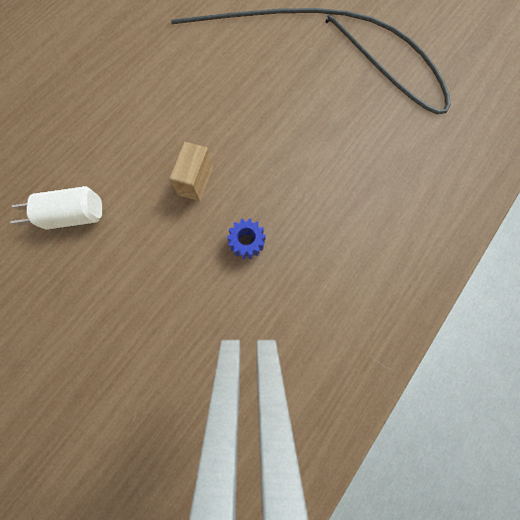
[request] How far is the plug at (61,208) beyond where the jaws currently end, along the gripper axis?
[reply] around 10.3 centimetres
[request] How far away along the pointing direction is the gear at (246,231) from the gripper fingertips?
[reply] around 10.7 centimetres
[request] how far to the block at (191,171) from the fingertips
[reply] around 13.0 centimetres
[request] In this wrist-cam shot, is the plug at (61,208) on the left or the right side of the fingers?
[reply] left
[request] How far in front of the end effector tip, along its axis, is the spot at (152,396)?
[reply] around 4.3 centimetres
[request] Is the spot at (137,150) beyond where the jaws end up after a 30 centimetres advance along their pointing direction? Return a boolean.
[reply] false
